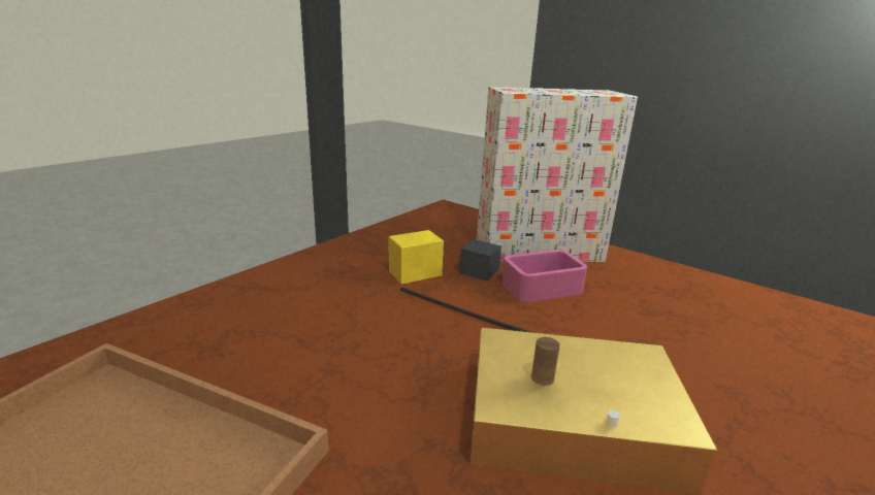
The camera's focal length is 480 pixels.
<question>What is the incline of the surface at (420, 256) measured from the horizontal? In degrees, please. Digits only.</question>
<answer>90</answer>
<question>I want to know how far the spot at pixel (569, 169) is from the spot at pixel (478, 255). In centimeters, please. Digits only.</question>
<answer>15.0</answer>
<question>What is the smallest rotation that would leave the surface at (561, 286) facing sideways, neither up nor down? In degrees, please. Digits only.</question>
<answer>0</answer>
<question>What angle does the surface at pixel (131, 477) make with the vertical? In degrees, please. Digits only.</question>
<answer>90</answer>
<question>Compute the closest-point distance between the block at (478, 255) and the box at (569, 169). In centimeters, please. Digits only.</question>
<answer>0.9</answer>
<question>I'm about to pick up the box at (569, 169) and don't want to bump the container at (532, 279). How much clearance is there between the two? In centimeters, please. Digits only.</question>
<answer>3.0</answer>
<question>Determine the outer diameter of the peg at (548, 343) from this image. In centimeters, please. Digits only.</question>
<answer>1.6</answer>
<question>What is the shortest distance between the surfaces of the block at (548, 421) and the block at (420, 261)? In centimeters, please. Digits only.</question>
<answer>16.3</answer>
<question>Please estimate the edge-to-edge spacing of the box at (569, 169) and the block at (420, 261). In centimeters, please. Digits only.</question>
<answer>6.9</answer>
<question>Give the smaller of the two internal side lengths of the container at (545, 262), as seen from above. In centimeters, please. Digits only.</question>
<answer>4.5</answer>
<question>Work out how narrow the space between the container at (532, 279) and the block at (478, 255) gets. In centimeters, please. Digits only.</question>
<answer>1.5</answer>
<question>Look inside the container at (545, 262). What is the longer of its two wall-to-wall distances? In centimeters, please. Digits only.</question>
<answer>7.4</answer>
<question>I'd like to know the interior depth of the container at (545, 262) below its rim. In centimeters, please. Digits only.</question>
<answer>2.7</answer>
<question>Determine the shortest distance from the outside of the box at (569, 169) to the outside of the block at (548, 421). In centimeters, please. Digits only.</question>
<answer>20.9</answer>
